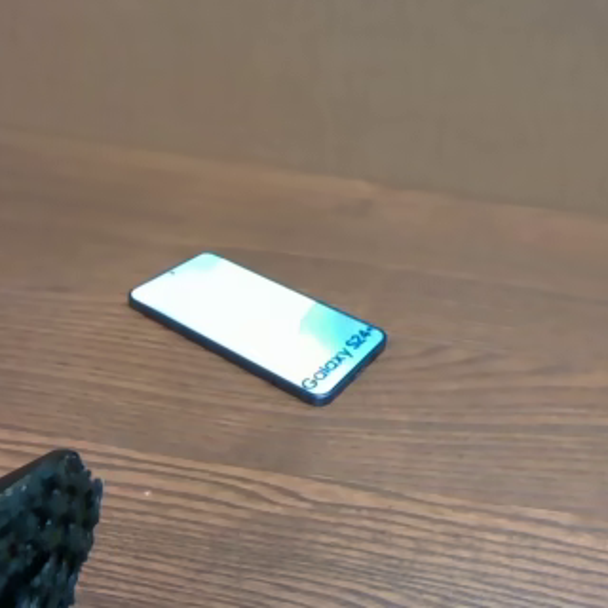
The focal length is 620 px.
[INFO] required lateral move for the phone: left
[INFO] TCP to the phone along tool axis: 10.1 in
